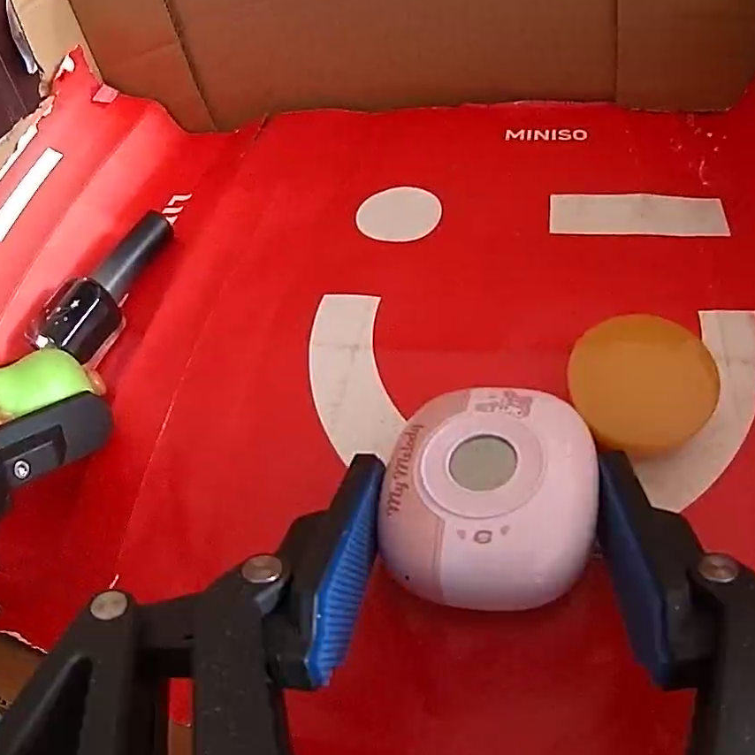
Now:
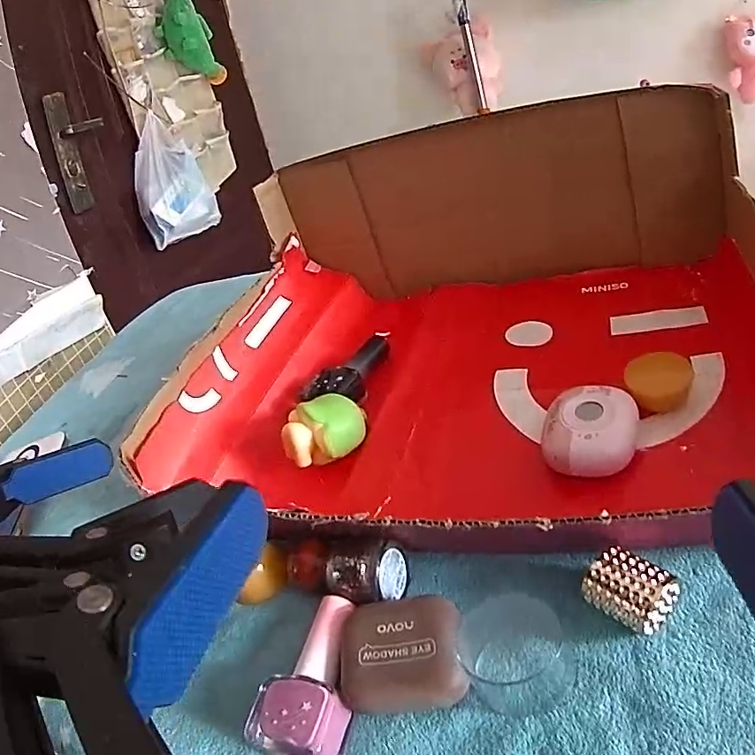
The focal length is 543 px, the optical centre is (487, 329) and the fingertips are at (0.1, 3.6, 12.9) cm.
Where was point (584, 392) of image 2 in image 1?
[476, 405]
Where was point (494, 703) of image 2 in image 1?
out of view
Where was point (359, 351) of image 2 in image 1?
[121, 244]
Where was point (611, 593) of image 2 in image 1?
out of view
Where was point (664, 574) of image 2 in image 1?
out of view
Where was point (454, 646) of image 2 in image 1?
out of view
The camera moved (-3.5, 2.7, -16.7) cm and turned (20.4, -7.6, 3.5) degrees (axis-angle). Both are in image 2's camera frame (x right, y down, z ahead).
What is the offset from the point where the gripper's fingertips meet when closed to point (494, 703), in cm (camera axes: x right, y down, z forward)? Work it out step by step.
Same point in image 1: out of view, so can't triangulate
Depth ≈ 16.4 cm
Right of the camera ≈ 0.3 cm
Down from the camera ≈ 13.6 cm
Offset = (right, down, depth) − fingertips = (0.3, 13.6, 16.4) − (0.1, 3.6, 12.9) = (0.2, 10.0, 3.5) cm
If I closed now, would that point be between the fingertips? no
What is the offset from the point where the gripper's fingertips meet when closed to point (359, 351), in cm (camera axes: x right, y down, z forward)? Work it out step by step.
Same point in image 1: (121, 244)
Lens distortion: too large to triangulate
Depth ≈ 36.6 cm
Right of the camera ≈ -8.8 cm
Down from the camera ≈ 1.5 cm
Offset = (right, down, depth) − fingertips = (-8.8, 1.5, 36.6) − (0.1, 3.6, 12.9) = (-8.9, -2.1, 23.7) cm
If I closed now, would that point be between the fingertips? no
